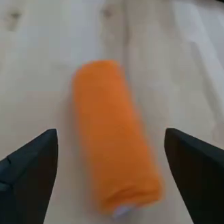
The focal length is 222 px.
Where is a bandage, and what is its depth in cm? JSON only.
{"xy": [114, 135], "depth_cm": 14.2}
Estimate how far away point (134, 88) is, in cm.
22.6
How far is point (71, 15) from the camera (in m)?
0.268
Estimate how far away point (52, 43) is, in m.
0.230
